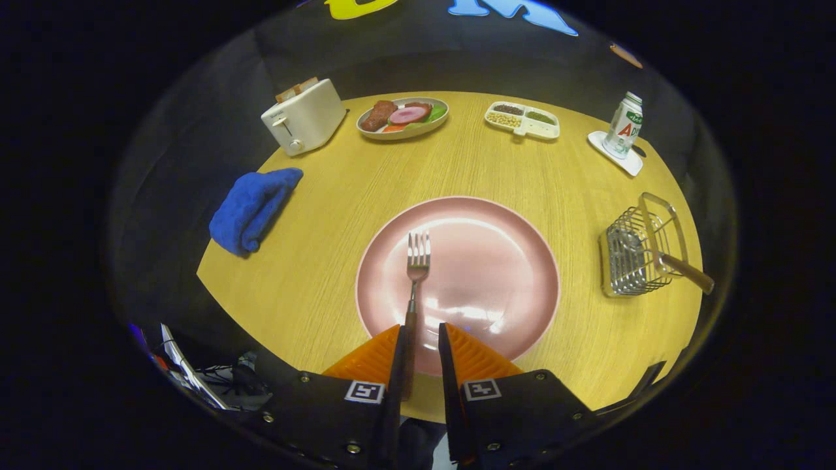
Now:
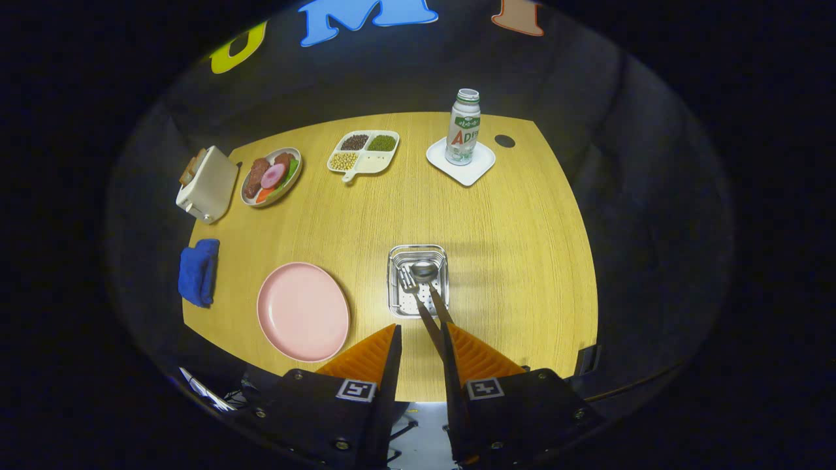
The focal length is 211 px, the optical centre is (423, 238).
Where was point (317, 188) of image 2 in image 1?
[474, 137]
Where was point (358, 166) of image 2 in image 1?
[524, 127]
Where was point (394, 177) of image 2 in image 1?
[564, 149]
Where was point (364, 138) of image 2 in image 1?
[518, 109]
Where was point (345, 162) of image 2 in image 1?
[507, 121]
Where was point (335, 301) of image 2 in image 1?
[522, 271]
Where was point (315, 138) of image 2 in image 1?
[451, 99]
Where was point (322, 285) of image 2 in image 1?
[503, 244]
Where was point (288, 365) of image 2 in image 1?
hidden
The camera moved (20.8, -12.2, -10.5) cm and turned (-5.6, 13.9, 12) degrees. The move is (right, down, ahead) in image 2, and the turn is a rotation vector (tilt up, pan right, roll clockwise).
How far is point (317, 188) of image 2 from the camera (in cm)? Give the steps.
In image 1: (474, 137)
Lens distortion: too large to triangulate
Estimated depth ≈ 42.7 cm
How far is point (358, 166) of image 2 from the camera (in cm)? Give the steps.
In image 1: (524, 127)
Lens distortion: too large to triangulate
Estimated depth ≈ 43.1 cm
